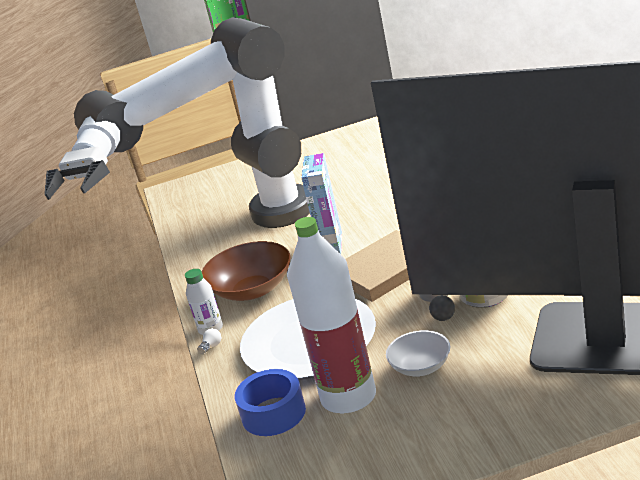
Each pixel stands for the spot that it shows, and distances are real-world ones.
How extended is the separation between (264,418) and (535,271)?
1.511ft

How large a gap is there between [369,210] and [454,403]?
0.644 m

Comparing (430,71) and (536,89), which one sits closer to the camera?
(536,89)

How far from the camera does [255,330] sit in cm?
173.6

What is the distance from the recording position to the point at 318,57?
385.3 cm

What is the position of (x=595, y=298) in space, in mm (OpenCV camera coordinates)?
(403, 85, 1471)

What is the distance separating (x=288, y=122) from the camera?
3938mm

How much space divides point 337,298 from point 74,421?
188.6cm

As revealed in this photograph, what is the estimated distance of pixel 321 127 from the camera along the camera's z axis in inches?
156.88

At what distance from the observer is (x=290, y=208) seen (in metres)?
2.051

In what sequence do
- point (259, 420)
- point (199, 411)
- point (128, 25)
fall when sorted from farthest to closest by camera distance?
point (128, 25)
point (199, 411)
point (259, 420)

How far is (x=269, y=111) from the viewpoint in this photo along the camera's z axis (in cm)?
197.5

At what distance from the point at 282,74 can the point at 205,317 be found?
2.221 metres

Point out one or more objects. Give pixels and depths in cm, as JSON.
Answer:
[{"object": "bowl", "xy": [247, 270], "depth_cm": 192.5}]

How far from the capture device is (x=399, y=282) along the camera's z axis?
70.25 inches

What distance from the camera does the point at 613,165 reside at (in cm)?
137.9

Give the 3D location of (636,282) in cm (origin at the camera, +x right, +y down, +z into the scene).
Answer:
(46.1, 6.2, 146.7)

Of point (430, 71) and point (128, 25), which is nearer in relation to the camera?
point (430, 71)
